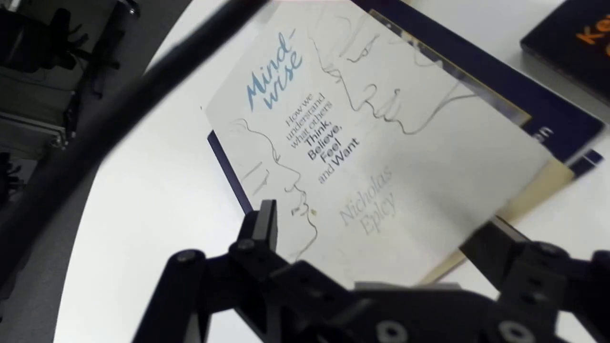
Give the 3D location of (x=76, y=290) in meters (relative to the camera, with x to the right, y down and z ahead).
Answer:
(-0.411, 0.221, 0.601)

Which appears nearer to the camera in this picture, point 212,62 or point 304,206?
point 304,206

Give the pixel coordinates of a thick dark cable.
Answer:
(110, 114)

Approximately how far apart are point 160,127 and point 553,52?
1.655 feet

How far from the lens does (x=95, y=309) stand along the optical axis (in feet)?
1.768

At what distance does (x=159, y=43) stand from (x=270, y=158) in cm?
254.4

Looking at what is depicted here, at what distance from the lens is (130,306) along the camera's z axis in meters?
0.472

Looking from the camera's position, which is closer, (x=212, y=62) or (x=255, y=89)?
(x=255, y=89)

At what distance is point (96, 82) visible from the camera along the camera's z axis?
310.1cm

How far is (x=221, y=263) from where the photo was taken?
112 millimetres

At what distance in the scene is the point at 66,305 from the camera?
2.017 ft

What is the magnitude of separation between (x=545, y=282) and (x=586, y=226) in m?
0.136

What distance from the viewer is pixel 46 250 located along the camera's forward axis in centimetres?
307.2

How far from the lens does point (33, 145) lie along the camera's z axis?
3592 mm

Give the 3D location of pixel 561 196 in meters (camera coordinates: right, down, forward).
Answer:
(0.155, 0.015, 0.193)

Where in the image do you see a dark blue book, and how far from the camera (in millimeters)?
(519,95), 172 millimeters

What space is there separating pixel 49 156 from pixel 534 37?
4.362 m

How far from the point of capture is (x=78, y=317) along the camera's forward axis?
0.572m

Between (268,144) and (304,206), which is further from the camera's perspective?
(268,144)

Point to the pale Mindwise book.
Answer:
(381, 147)
